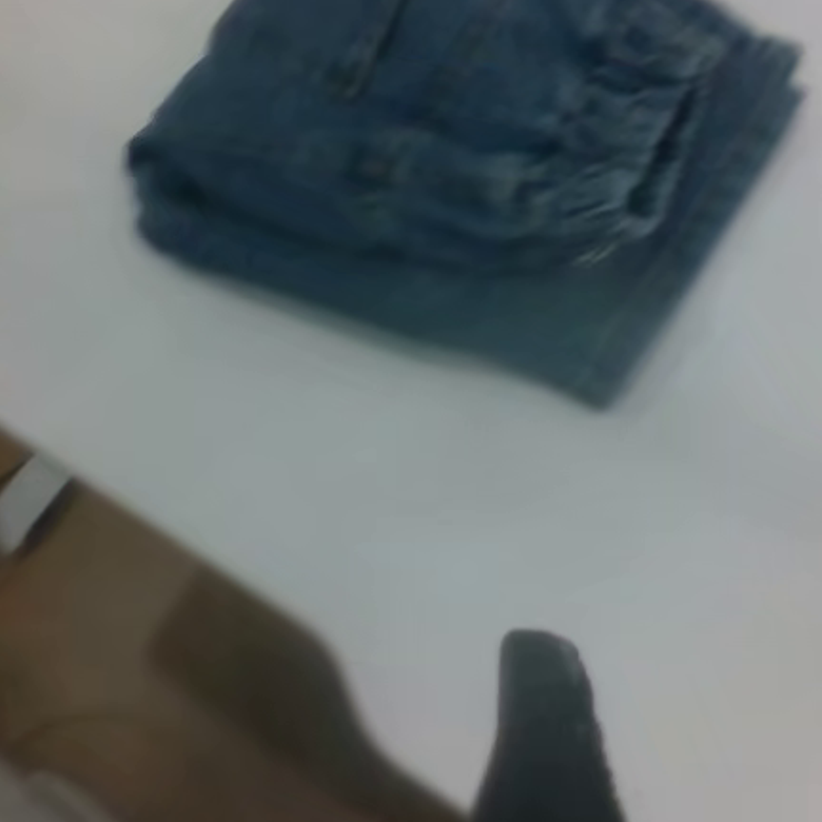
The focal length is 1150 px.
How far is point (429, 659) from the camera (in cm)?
46.6
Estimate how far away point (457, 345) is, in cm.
51.2
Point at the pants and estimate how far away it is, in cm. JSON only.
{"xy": [474, 162], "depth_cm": 50.0}
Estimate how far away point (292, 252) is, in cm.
53.9
